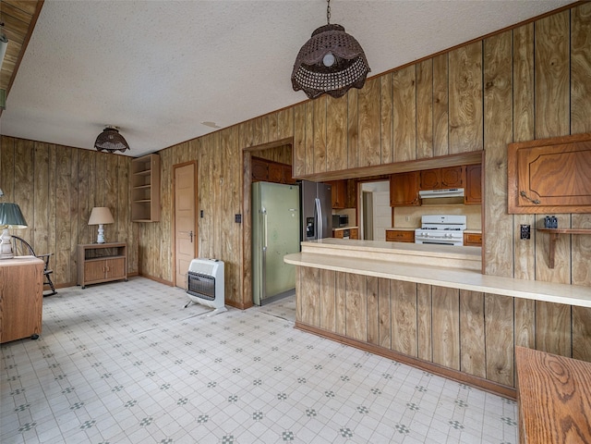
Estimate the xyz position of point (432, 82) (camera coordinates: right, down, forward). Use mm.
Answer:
(1106, -1121, 2221)

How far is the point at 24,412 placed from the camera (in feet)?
6.01

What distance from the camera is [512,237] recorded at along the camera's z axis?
193cm

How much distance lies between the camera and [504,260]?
197 cm

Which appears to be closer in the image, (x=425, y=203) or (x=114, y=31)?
(x=114, y=31)

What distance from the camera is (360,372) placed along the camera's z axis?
7.48 feet

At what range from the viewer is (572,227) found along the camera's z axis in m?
1.73

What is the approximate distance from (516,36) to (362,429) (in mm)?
2773

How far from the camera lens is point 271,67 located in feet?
7.64

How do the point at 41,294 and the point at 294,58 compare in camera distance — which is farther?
the point at 41,294

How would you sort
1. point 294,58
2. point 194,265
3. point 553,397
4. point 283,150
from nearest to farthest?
point 553,397 < point 294,58 < point 194,265 < point 283,150

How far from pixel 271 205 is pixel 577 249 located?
3.15m

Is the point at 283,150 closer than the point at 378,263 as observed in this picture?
No

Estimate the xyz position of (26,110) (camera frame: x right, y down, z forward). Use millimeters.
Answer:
(-3161, -1307, 3232)

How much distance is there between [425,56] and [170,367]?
3350mm

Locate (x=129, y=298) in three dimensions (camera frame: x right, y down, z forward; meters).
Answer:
(-2.62, 1.20, 4.35)

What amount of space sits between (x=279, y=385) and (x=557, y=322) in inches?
77.4

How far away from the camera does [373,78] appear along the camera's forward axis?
252 cm

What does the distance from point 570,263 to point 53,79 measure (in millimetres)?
4327

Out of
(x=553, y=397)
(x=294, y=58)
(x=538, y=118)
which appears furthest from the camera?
(x=294, y=58)

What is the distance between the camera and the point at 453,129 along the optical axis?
2.13 m

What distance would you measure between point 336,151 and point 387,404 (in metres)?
2.16

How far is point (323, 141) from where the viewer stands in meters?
2.88
